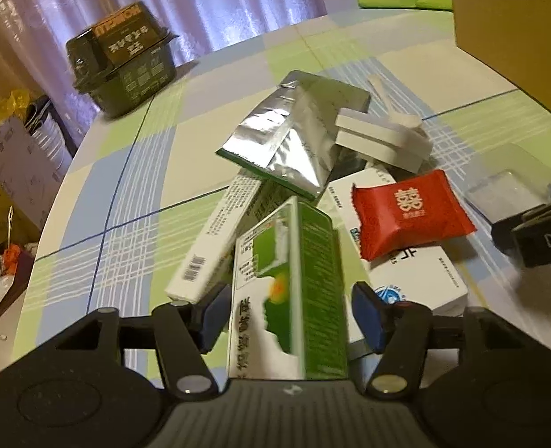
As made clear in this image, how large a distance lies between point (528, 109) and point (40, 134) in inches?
60.84

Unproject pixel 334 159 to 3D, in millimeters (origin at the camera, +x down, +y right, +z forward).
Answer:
(-49, 44, 247)

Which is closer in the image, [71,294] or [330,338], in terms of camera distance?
[330,338]

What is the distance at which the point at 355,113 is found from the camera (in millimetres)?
232

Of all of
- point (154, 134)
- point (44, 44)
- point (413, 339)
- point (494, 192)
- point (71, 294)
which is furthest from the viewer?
point (44, 44)

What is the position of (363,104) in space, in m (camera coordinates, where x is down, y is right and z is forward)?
(-0.121, 0.089, 0.316)

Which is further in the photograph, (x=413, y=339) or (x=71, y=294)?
(x=71, y=294)

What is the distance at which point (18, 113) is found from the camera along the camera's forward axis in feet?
3.436

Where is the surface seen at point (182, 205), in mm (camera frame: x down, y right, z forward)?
(-17, -89, 312)

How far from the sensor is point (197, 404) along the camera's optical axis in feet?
0.185

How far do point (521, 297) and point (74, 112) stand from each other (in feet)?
5.740

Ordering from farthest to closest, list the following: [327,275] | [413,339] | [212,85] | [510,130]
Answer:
1. [212,85]
2. [510,130]
3. [327,275]
4. [413,339]

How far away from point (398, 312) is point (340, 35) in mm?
533

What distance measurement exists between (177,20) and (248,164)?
4.497ft

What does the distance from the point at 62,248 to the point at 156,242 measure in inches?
5.82

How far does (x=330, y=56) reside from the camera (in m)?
0.441

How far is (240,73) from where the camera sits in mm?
489

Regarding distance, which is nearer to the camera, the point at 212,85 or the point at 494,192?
the point at 494,192

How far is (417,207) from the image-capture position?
6.72 inches

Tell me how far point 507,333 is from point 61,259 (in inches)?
15.51

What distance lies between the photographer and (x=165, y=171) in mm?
362

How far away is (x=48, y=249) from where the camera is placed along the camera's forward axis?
34.1 centimetres

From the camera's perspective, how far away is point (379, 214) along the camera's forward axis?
0.175 meters
